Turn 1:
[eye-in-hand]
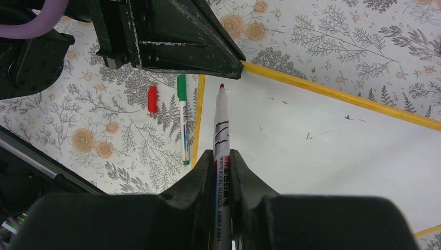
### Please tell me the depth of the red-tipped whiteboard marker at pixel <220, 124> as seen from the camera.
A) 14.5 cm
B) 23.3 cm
A

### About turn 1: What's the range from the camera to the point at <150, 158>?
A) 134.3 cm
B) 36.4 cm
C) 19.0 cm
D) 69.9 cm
B

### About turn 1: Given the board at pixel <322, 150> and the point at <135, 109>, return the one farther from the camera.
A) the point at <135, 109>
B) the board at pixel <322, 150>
A

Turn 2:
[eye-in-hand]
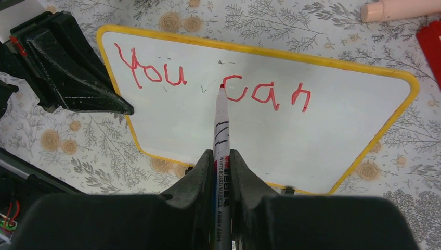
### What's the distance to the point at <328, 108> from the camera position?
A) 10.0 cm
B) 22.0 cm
B

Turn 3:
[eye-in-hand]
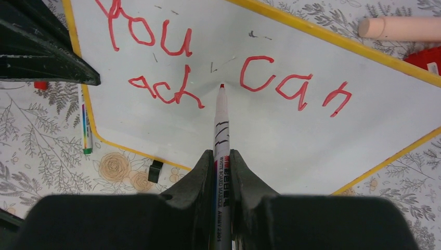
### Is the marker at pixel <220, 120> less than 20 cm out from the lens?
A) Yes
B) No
A

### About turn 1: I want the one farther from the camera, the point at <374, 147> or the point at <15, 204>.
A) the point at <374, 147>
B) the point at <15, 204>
B

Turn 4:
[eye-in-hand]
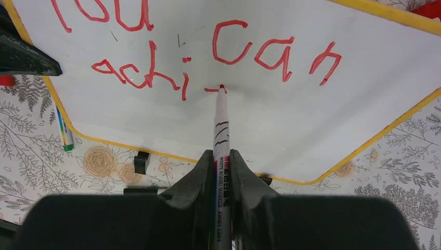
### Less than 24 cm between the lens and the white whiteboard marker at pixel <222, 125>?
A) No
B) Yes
B

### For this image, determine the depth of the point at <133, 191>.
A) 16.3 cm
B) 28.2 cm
B

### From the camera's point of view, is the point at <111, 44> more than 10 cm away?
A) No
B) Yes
B

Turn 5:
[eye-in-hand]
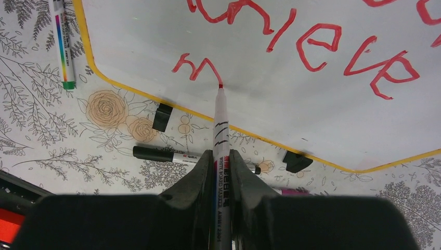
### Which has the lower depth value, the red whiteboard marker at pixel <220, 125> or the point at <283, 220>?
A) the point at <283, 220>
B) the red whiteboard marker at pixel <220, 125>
A

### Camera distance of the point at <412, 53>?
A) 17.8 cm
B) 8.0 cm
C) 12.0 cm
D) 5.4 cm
C

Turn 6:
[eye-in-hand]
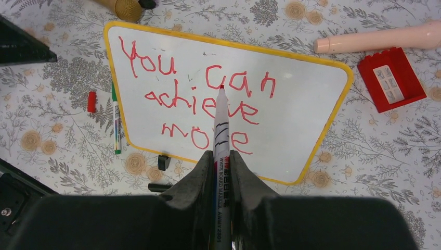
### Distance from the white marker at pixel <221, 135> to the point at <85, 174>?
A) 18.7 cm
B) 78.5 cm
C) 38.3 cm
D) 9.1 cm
C

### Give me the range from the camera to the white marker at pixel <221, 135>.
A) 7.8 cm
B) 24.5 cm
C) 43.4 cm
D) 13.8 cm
D

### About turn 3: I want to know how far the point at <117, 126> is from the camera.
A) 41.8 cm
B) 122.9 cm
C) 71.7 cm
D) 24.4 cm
D

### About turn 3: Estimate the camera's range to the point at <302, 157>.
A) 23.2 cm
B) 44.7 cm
A

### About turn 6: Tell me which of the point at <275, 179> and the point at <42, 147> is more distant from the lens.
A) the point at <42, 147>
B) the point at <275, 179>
A

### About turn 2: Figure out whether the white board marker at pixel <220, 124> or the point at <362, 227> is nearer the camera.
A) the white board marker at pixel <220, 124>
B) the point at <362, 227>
B

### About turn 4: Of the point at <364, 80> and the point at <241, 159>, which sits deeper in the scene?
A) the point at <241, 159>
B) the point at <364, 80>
B

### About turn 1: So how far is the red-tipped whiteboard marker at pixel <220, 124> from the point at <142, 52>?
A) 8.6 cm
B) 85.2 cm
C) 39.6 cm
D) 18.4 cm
A

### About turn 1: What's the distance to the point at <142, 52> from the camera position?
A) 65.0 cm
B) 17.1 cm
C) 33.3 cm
B

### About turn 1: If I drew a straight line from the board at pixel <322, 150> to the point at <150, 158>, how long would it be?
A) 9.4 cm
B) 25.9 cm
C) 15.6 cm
B

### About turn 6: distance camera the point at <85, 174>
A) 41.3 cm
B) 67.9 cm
A

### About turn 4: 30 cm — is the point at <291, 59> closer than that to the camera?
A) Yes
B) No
A

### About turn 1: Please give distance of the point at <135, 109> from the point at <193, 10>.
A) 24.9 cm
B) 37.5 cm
A

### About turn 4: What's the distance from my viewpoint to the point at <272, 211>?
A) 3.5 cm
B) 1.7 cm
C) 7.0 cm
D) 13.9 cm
A

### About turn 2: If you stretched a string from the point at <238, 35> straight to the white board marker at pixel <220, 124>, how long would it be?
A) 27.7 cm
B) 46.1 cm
A

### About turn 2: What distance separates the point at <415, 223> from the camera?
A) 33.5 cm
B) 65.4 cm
A

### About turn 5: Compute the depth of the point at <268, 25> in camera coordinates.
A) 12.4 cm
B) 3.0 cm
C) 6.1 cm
A

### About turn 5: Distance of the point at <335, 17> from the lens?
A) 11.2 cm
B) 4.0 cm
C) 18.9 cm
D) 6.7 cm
A

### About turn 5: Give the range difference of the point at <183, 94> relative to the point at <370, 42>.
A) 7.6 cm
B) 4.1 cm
A

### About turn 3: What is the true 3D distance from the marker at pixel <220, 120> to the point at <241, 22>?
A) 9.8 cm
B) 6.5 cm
B

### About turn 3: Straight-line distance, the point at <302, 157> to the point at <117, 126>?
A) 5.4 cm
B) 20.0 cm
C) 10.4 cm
B

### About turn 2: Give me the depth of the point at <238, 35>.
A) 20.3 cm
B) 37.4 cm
B

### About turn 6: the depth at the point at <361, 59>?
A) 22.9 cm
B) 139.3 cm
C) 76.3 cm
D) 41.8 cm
D

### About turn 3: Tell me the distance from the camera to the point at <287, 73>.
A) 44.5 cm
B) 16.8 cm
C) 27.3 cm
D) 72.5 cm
B

